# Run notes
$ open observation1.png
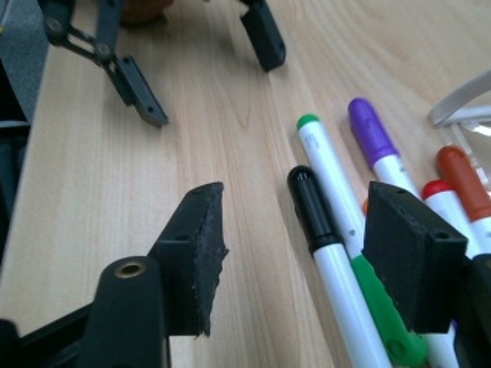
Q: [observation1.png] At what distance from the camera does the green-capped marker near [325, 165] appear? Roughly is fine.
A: 17 cm
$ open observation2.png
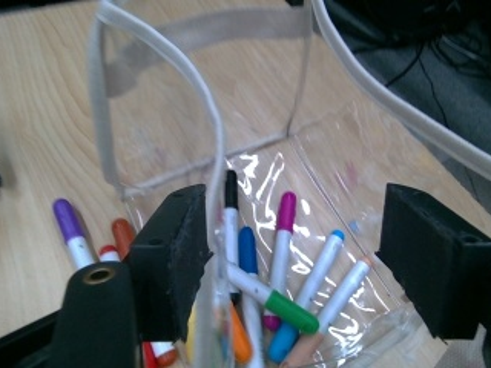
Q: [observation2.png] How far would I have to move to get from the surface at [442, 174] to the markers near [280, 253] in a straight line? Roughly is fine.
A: 24 cm
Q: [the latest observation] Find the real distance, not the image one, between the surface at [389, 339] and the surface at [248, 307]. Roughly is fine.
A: 13 cm
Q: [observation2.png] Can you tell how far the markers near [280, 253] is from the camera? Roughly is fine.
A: 31 cm
